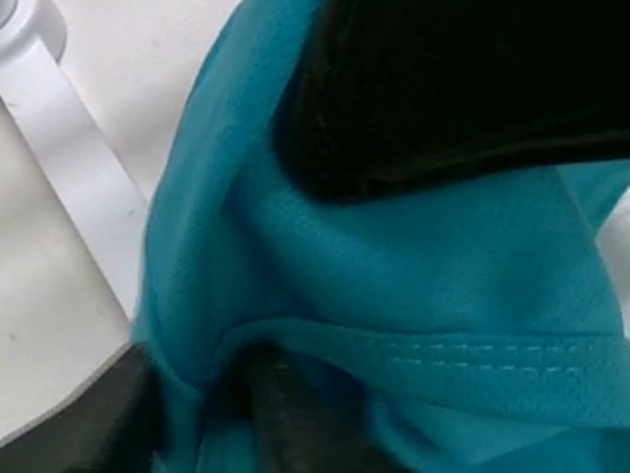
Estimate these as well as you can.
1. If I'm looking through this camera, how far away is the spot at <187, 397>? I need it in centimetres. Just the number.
12.7
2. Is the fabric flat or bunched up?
It is bunched up, with loose folds.
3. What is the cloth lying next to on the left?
a white bar with a rounded end
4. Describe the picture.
A close-up of teal fabric with a double-stitched hem, with a dark black shape over it and a white bar on a pale surface to the left.
